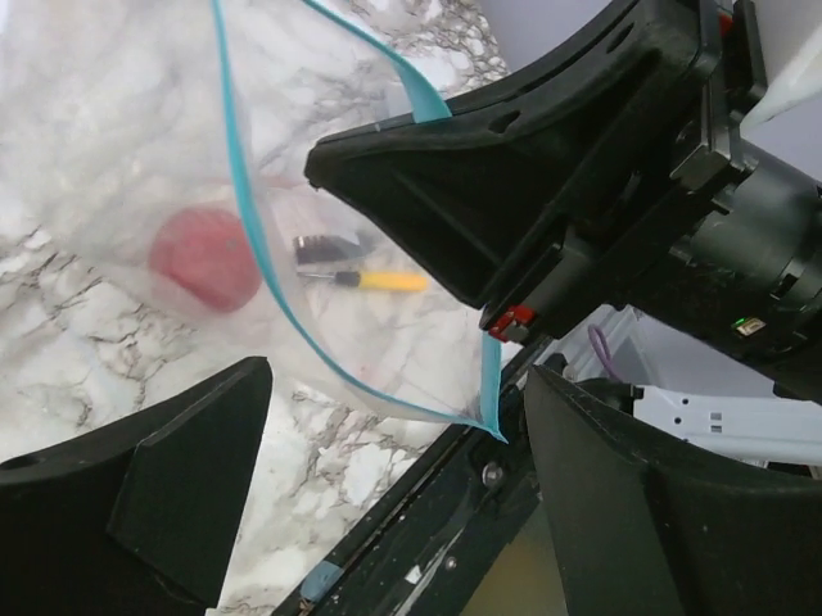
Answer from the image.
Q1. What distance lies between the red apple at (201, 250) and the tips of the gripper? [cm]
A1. About 29.4 cm.

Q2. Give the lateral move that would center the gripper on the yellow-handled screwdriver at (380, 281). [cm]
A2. Left 2.6 cm.

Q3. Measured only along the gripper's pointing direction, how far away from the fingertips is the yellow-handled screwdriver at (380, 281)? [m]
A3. About 0.256 m.

